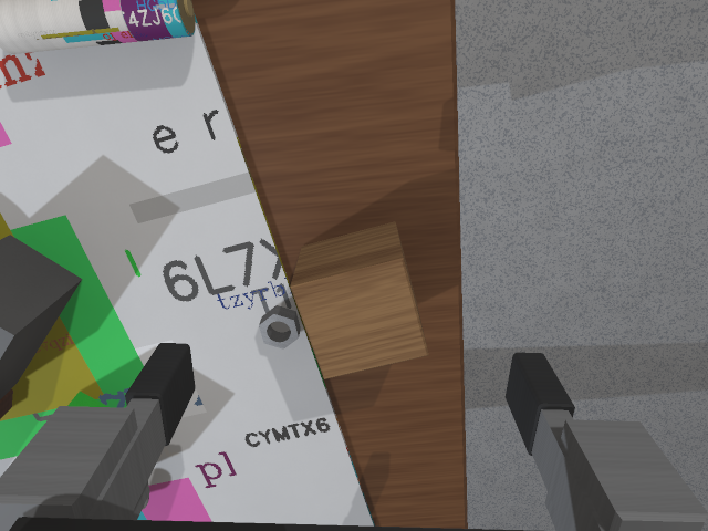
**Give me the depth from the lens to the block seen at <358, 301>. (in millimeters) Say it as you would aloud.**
one hundred eighty-two millimetres

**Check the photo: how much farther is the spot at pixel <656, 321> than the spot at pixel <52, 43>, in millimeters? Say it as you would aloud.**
nine hundred forty-eight millimetres

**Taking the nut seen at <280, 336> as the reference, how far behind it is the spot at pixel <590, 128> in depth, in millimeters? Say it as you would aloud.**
seven hundred twenty-seven millimetres

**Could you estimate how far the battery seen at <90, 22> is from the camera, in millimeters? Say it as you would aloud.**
one hundred sixty-five millimetres

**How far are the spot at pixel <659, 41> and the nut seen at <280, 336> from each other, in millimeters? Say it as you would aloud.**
nine hundred eighty-three millimetres

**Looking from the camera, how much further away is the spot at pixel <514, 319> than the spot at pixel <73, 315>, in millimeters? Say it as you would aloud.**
eight hundred ninety millimetres

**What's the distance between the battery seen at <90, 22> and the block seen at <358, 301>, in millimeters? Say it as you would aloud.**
one hundred thirty millimetres

